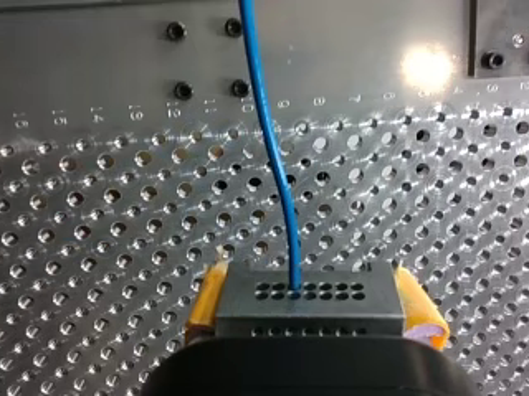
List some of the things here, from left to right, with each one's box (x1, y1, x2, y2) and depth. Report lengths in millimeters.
1. black bolt: [165, 21, 187, 41]; 259 mm
2. black bolt: [174, 81, 193, 101]; 268 mm
3. black bolt: [225, 18, 243, 38]; 262 mm
4. black bolt: [230, 79, 250, 97]; 270 mm
5. black bolt: [481, 51, 506, 69]; 276 mm

